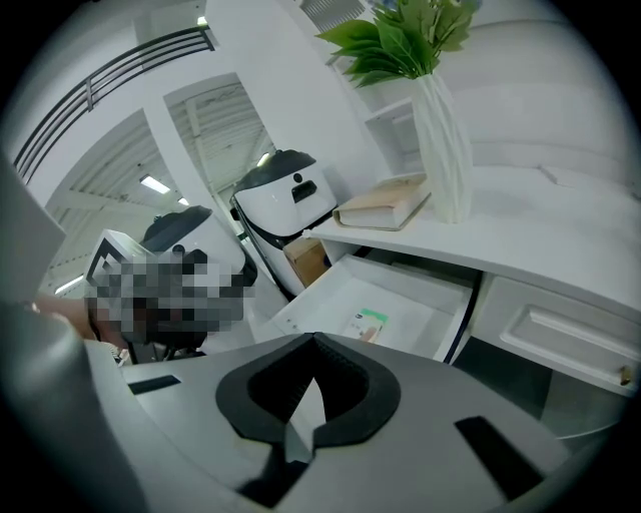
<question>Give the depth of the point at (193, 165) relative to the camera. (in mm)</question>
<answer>The estimated depth of the point at (193, 165) from the camera is 951 mm.</answer>
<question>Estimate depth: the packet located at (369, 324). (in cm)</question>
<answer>Measured from the camera, the packet located at (369, 324) is 31.0 cm away.</answer>
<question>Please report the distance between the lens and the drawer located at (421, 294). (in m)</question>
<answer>From where the picture was taken, the drawer located at (421, 294) is about 0.295 m away.</answer>
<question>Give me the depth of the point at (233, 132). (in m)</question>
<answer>From the lens, the point at (233, 132) is about 2.340 m away.</answer>
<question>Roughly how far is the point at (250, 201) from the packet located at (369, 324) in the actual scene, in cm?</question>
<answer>The distance separating the point at (250, 201) and the packet located at (369, 324) is roughly 77.2 cm.</answer>
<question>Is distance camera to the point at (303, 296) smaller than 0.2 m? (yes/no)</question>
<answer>No.</answer>
